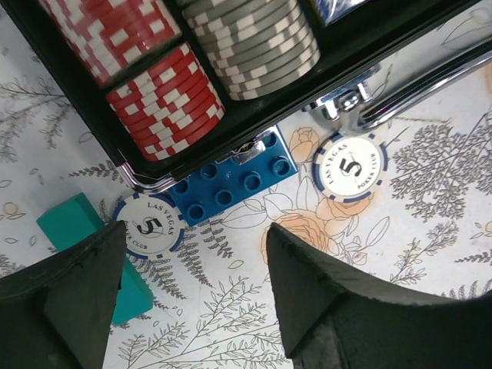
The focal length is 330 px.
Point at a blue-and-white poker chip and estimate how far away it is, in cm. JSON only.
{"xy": [351, 159], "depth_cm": 17.4}
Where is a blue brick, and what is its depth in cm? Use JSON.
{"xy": [224, 182], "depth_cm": 16.7}
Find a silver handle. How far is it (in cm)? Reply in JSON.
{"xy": [476, 57], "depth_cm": 15.5}
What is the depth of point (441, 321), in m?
0.045
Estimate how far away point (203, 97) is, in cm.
12.4
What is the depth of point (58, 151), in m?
0.170
